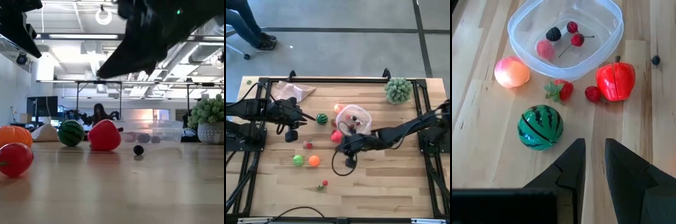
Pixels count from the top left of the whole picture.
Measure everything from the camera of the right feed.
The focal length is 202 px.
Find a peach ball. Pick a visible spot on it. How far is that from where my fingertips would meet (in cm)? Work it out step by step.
Where the fingertips would meet: at (599, 149), depth ≈ 11.0 cm
Peach ball: at (512, 72), depth ≈ 31.0 cm
Ahead = object depth - fingertip depth = 31.0 - 11.0 = 20.0 cm
Right of the fingertips ≈ -11.5 cm
Down from the fingertips ≈ -8.3 cm
Distance = sqrt(ahead^2 + right^2 + down^2) = sqrt(20.0^2 + (-11.5)^2 + (-8.3)^2) = 24.5 cm
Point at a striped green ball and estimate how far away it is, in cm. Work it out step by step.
Position in the image: (540, 127)
Edge pixels: (517, 127), (563, 127)
Apparent size = 563 - 517 = 46 px
Real size ≈ 5.9 cm
Depth = focal length * real size / apparent size = 202 * 5.9 / 46 = 25.9 cm
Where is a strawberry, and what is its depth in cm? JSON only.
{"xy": [560, 91], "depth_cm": 30.5}
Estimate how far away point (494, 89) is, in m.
0.344
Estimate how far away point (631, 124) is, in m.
0.301
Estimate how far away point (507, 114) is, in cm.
32.3
